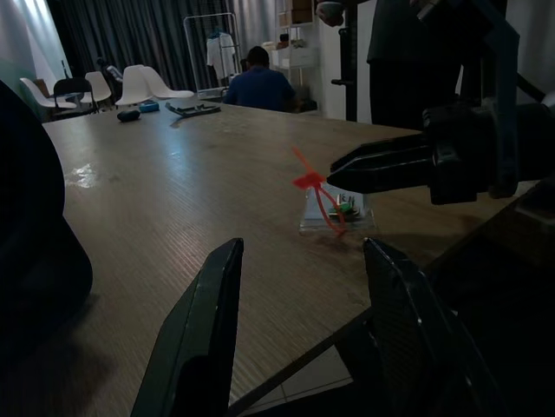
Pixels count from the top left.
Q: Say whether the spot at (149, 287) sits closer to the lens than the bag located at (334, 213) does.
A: yes
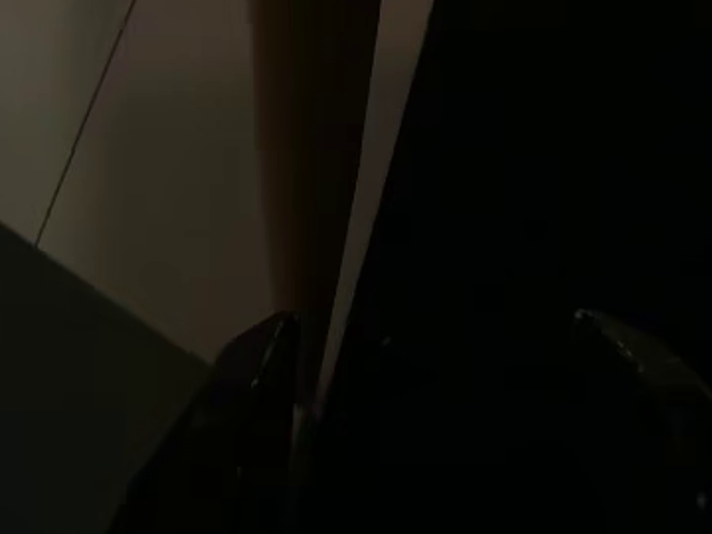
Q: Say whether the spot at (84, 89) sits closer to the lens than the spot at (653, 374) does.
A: no
